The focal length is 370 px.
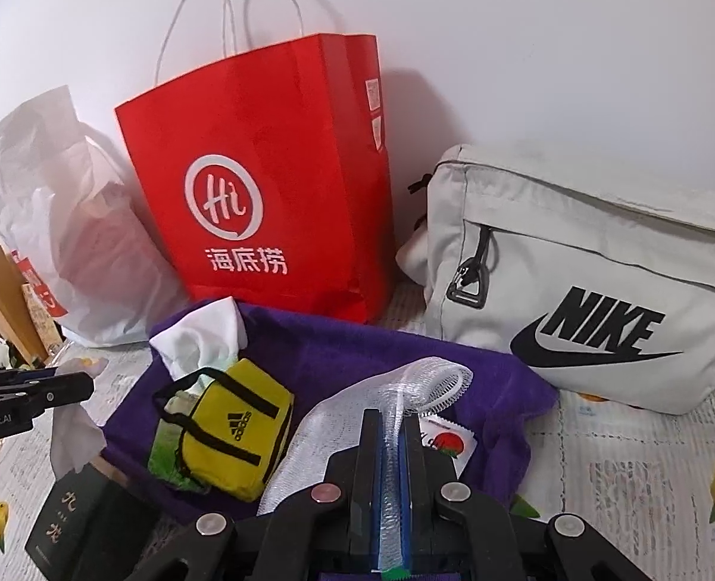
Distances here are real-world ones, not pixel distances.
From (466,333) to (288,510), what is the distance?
0.249 m

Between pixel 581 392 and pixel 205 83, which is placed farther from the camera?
pixel 581 392

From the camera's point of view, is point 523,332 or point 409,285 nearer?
point 523,332

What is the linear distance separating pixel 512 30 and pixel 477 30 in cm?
3.5

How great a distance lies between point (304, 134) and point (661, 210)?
268 millimetres

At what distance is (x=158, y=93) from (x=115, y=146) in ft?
0.824

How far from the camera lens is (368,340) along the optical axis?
32.2cm

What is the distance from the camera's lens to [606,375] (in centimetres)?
23.5

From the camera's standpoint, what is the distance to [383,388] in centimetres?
14.0

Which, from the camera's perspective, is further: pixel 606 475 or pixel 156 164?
pixel 156 164

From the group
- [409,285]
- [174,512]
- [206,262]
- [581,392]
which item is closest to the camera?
[174,512]

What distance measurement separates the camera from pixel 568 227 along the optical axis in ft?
0.759

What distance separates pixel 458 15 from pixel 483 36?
0.031 m

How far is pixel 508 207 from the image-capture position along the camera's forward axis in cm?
25.2

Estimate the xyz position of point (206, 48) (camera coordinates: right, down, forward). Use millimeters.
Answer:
(-178, -281, 330)

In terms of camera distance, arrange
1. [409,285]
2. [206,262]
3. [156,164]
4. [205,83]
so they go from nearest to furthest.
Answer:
[205,83] → [156,164] → [206,262] → [409,285]

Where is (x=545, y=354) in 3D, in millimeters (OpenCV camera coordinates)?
(145, 48, 254)

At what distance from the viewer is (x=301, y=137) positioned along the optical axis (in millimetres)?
249

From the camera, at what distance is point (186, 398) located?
254mm

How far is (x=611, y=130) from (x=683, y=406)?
284mm

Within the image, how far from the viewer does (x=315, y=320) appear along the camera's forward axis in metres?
0.340

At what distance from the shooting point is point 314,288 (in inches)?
13.05

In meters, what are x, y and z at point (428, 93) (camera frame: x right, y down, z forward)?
(0.066, -0.199, 0.326)
